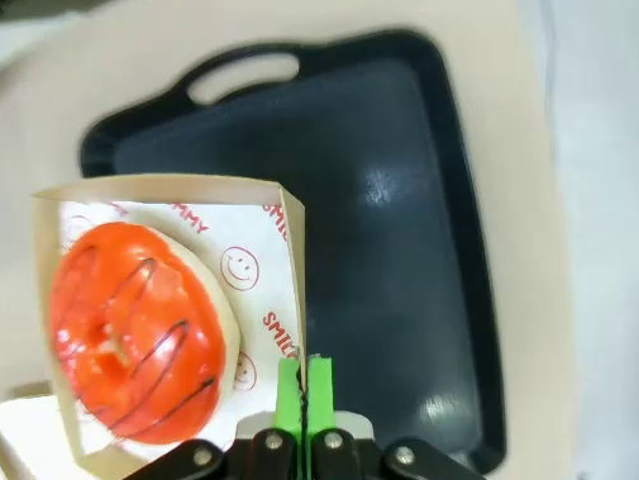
the red donut @ 137,329 z distance from camera - 0.15 m
depth to the spot at 435,98 - 0.32 m
Euclidean distance the spot at 303,379 to the red donut @ 137,329 - 0.06 m
less depth (the spot at 303,379 vs the spot at 148,150) - the spot at 303,379
sensor-to-spot at 232,95 distance - 0.33 m
